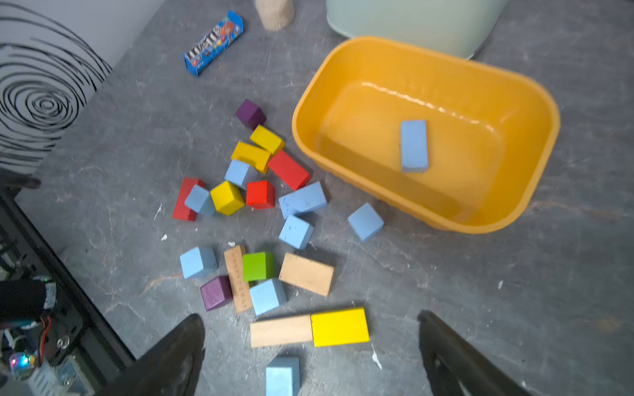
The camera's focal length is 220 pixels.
Between the tub at pixel (360, 102) and the outlying cube at pixel (282, 375), the more distant from the lens is the tub.
End to end, the wood brick at pixel (280, 330) spans about 0.074 m.
The wood brick at pixel (280, 330) has a depth from the camera of 0.256 m.
